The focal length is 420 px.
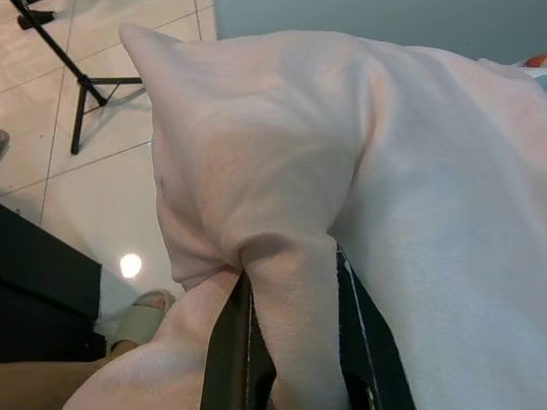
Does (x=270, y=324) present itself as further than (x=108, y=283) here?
No

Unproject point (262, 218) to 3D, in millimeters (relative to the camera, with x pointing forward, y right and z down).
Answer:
(75, -2, 2)

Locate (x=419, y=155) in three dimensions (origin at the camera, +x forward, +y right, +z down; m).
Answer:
(0.125, 0.044, -0.015)

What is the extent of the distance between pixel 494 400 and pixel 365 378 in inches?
1.43

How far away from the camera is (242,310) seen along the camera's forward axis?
0.073 m

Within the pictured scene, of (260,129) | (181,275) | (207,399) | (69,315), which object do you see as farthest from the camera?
(69,315)

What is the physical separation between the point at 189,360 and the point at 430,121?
108 millimetres

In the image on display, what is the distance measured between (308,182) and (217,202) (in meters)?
0.019

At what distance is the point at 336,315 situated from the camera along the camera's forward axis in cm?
7.0

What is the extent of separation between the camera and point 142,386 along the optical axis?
98 mm

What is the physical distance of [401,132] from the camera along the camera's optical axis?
0.426 ft

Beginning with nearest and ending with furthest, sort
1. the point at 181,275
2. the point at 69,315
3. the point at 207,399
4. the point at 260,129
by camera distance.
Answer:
1. the point at 207,399
2. the point at 260,129
3. the point at 181,275
4. the point at 69,315

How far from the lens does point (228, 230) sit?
0.078 m

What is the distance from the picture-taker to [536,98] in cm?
16.1

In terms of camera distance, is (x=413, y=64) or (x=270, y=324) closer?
(x=270, y=324)

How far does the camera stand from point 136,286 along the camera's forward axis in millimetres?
933

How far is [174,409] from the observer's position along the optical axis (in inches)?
3.53

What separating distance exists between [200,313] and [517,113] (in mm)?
139

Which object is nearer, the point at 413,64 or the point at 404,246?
the point at 404,246

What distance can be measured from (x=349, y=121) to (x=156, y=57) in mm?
72

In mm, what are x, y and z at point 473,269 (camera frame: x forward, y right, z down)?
(102, 49, 16)

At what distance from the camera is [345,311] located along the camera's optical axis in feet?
0.235
